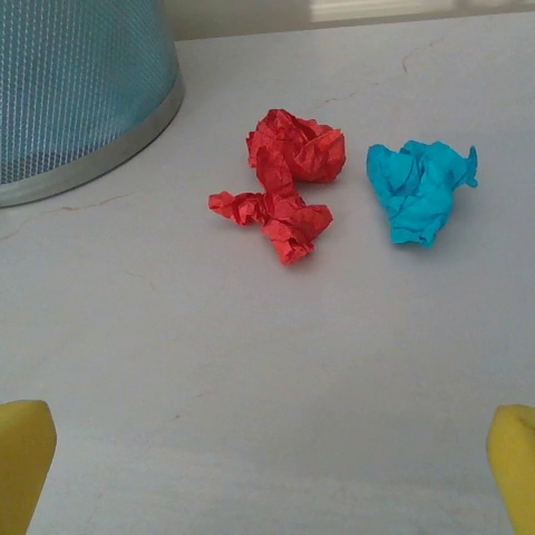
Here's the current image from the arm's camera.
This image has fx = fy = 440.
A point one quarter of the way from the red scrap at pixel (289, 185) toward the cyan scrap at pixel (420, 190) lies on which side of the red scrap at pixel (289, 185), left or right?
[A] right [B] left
[A]
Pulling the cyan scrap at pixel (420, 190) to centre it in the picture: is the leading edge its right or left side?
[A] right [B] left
[B]
